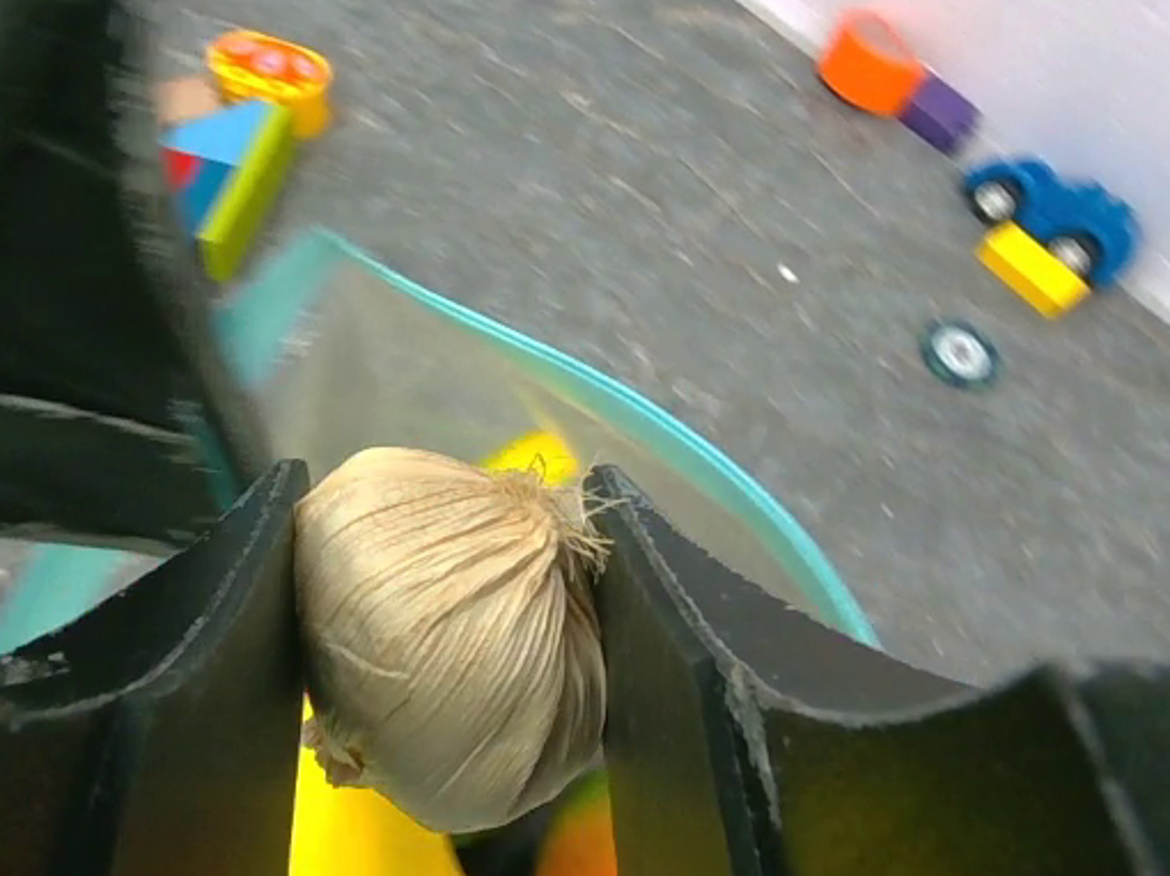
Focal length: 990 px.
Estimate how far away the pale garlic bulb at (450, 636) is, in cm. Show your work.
Real size ≈ 4.6 cm
Edge pixels: (447, 833), (453, 459)
Size in pixels = √((453 - 447)² + (833 - 459)²) = 374 px
Distance = focal length × real size / size in pixels = 990 × 4.6 / 374 = 12.2 cm
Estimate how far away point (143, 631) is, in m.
0.083
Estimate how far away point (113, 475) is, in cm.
16.6
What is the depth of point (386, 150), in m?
0.540
